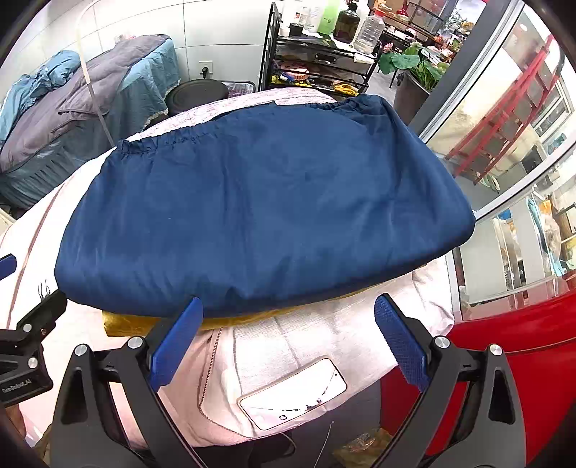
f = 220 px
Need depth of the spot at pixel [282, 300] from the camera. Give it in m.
0.198 m, roughly.
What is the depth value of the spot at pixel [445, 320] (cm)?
The camera is 34.2 cm from the spot at pixel [445, 320].
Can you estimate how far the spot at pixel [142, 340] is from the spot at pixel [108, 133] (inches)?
About 37.0 in, straight-line.
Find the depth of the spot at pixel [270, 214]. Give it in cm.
Roughly 21.2 cm.
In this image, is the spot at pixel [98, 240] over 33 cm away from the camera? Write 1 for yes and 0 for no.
0
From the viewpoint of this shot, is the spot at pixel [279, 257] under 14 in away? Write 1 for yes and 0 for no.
1
